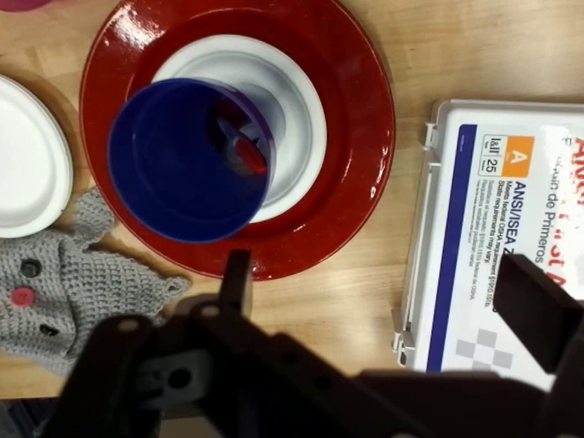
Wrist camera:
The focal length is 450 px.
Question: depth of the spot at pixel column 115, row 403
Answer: Around 3.2 in.

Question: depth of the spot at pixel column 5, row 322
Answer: Around 17.2 in.

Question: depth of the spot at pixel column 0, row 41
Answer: Around 14.9 in.

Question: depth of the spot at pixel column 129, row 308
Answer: Around 16.8 in.

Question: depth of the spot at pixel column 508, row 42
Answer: Around 13.0 in.

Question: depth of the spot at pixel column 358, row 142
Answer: Around 13.8 in.

